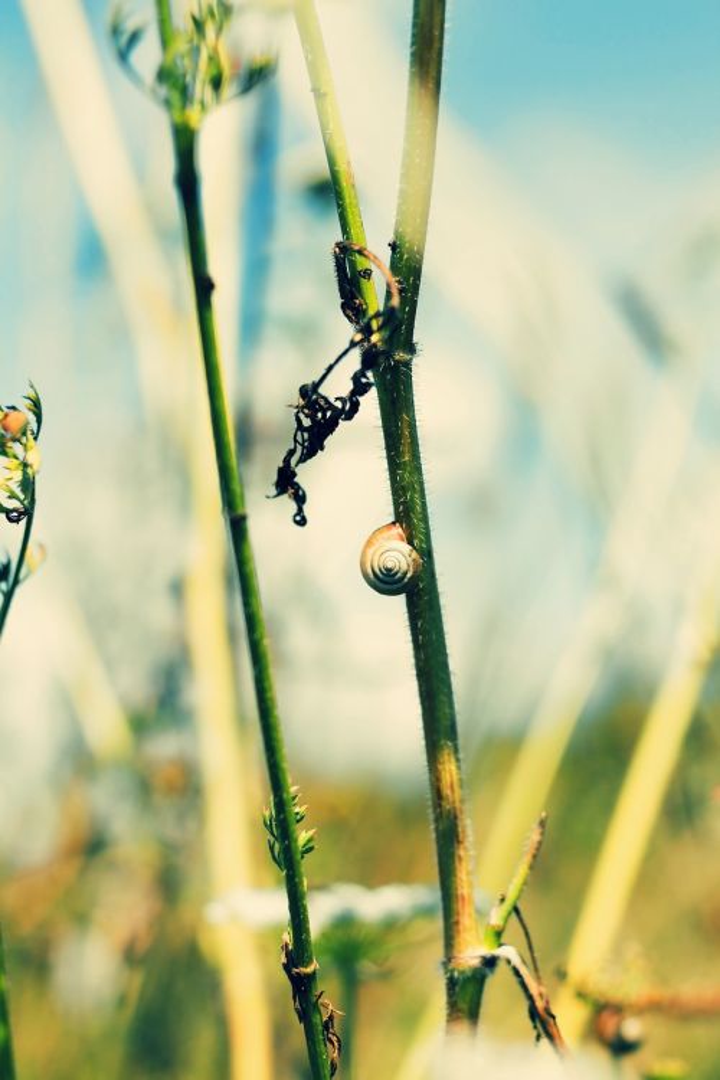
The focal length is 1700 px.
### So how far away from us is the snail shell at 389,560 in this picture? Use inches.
10.9 in

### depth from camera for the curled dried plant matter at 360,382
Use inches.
11.6 in

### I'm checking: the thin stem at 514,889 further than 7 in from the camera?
yes

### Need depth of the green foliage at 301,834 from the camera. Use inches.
10.8 in

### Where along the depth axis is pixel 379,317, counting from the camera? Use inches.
10.8 in

